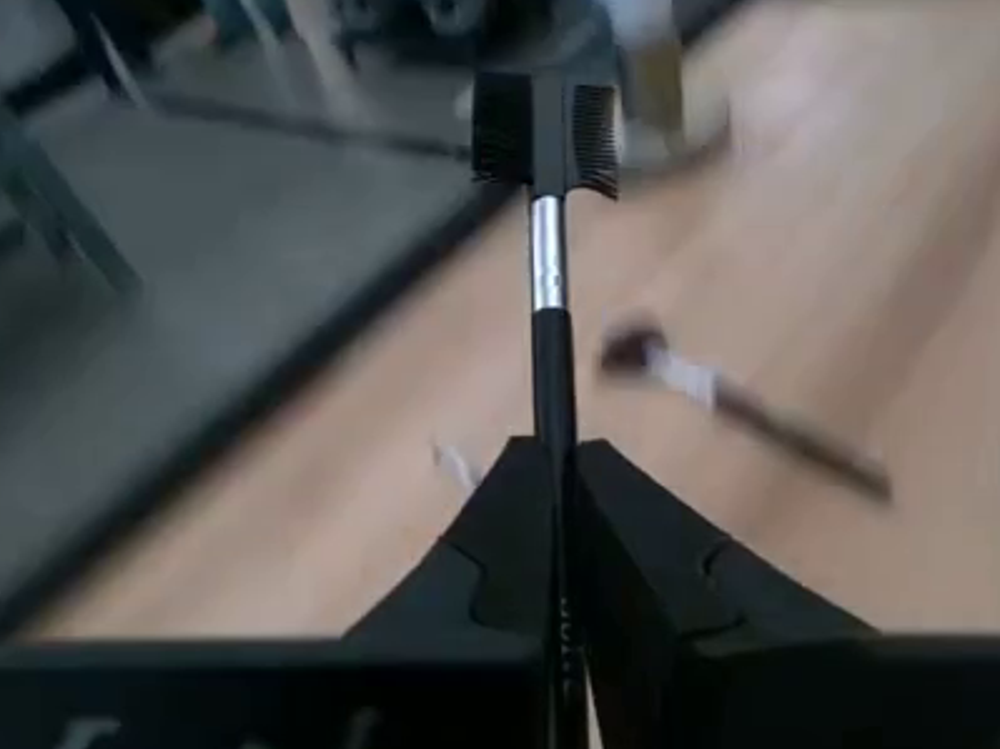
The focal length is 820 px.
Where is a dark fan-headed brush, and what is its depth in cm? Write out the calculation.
Position in the image: (540, 118)
Endpoints: (474, 132), (612, 136)
Apparent size = sqrt((612 - 474)^2 + (136 - 132)^2) = 138 px
Physical size ≈ 2.3 cm
Distance = focal length * physical size / apparent size = 820 * 2.3 / 138 = 13.7 cm
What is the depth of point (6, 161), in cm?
237.7
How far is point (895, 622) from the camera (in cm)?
26.5
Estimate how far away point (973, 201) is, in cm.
40.2
